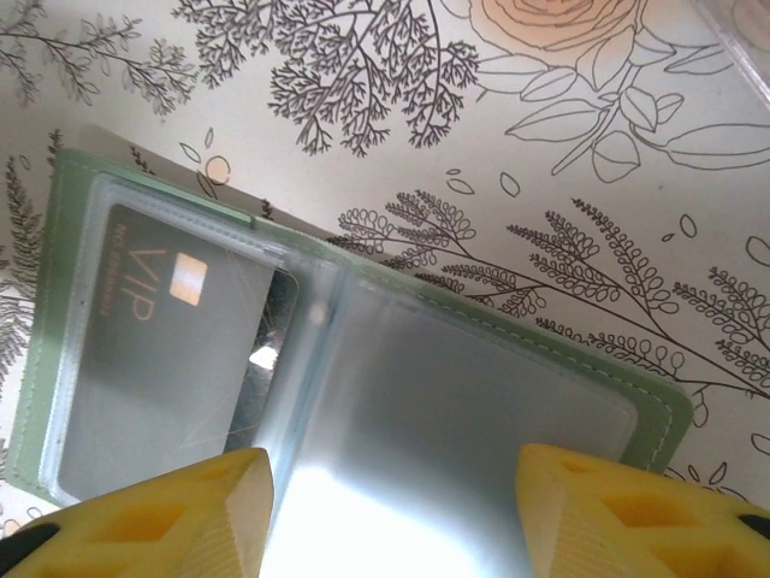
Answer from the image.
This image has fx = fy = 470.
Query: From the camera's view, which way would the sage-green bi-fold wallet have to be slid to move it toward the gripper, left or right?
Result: right
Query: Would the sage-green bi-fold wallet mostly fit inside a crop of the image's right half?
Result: no
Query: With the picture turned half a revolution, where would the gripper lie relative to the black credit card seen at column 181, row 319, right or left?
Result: left
